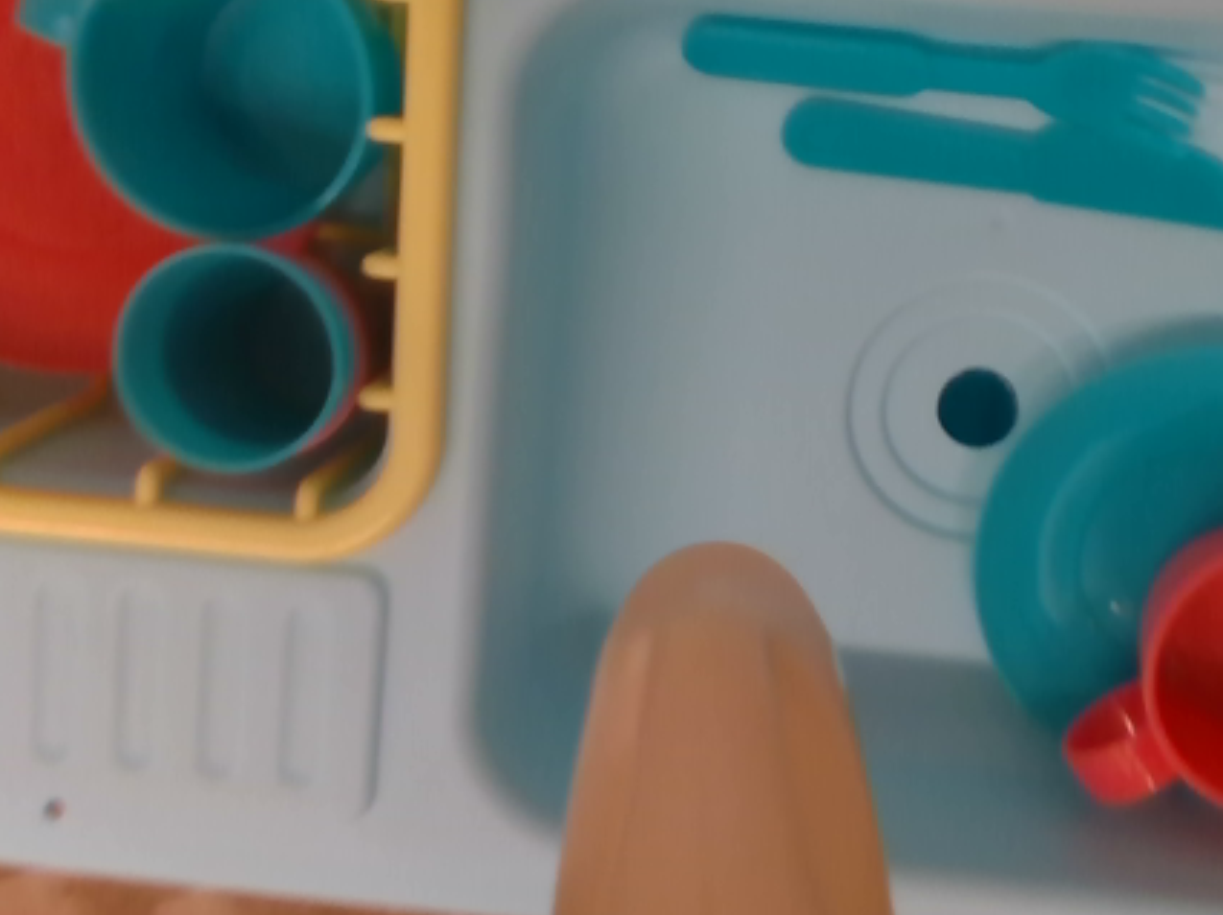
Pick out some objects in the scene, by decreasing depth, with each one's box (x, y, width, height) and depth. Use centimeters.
teal fork: [685, 14, 521, 130]; 36.6 cm
teal cup: [112, 245, 253, 230]; 35.6 cm

